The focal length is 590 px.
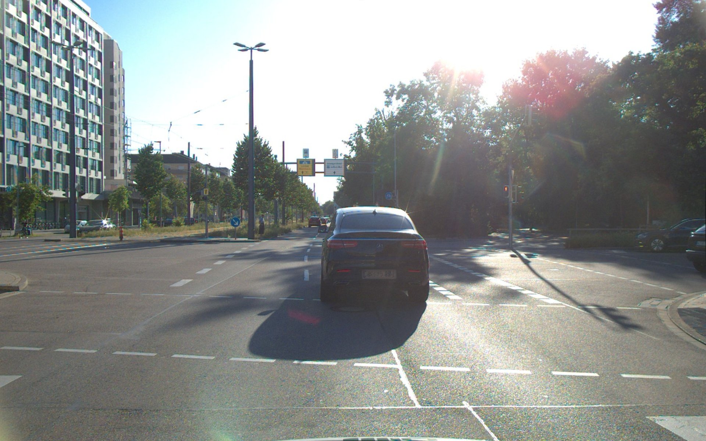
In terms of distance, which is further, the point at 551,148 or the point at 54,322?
the point at 551,148

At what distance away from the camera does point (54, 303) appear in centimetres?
1056

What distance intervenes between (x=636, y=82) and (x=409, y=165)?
20.3 m

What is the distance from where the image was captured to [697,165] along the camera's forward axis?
1349 inches

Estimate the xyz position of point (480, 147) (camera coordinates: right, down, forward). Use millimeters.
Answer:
(11833, -6412, 57783)

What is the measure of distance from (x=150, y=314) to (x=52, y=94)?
82.0m

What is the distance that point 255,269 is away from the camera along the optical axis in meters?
17.3

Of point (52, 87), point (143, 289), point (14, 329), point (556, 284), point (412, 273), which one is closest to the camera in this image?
point (14, 329)

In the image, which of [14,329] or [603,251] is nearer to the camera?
[14,329]

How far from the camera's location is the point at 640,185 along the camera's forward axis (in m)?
29.5

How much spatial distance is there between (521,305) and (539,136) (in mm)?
51838

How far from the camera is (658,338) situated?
804 centimetres

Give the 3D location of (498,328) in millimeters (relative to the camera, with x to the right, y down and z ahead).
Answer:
(2027, 1542, 8588)

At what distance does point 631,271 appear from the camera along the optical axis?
17.1 metres

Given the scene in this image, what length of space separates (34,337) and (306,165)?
176 feet

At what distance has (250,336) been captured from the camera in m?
7.80

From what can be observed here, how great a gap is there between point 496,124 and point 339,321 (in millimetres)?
54300

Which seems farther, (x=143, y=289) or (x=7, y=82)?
(x=7, y=82)

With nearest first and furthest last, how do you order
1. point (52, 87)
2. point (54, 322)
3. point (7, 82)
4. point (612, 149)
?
point (54, 322)
point (612, 149)
point (7, 82)
point (52, 87)

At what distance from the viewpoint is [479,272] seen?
1682 centimetres

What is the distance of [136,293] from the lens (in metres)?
11.9

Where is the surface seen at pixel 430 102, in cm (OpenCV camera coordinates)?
(745, -1140, 6190)

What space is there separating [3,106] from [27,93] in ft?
19.7
